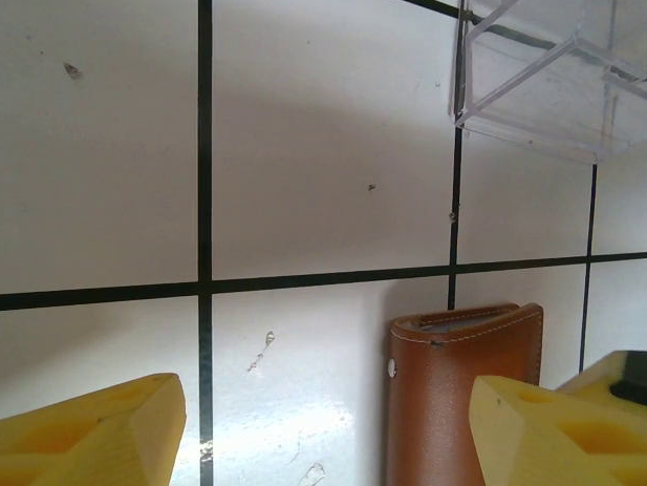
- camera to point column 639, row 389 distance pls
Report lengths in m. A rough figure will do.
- Roughly 0.13 meters from the viewpoint.
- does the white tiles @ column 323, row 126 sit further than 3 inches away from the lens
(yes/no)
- Yes
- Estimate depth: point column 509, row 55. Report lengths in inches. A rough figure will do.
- Looks like 7 inches.
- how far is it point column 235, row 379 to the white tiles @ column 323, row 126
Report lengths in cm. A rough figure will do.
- It comes to 8 centimeters.
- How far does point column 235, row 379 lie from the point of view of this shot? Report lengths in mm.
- It's roughly 127 millimeters from the lens.
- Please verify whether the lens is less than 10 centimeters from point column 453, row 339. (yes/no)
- No
